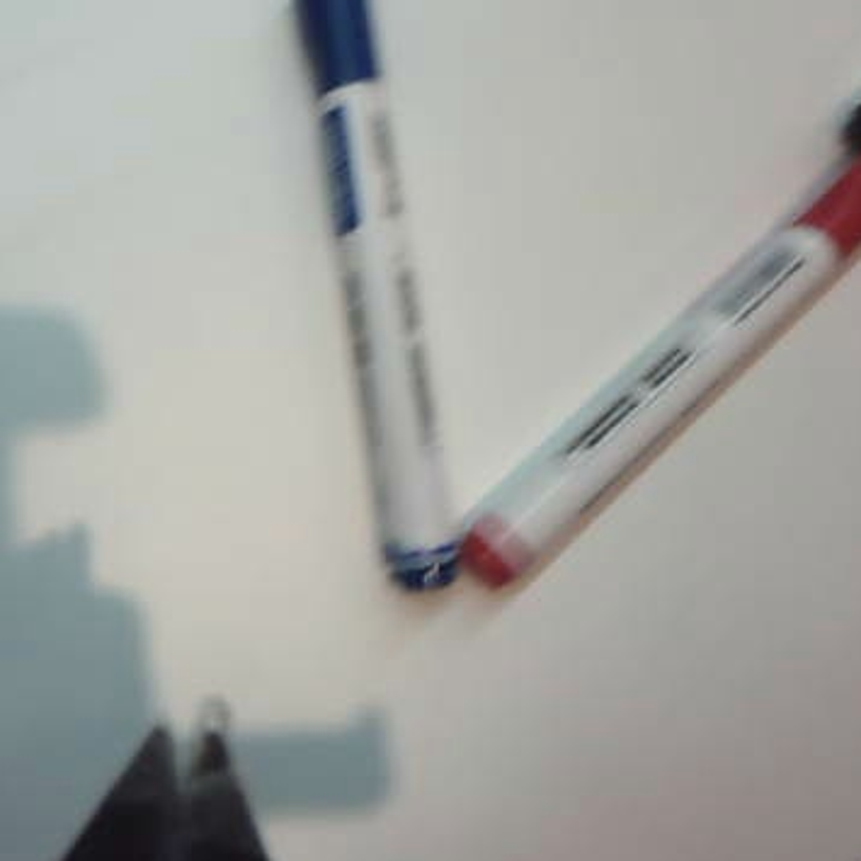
- What's the approach-axis offset to the blue-capped marker at 418,525 from the fingertips?
- 12.7 cm.
- How far away along the pointing direction is the red-capped marker at 537,505 from the gripper fingertips?
- The red-capped marker at 537,505: 13.1 cm.
- What is the lateral distance, with direction, from the gripper tips to the red-capped marker at 537,505?
- Probably 6.3 cm right.
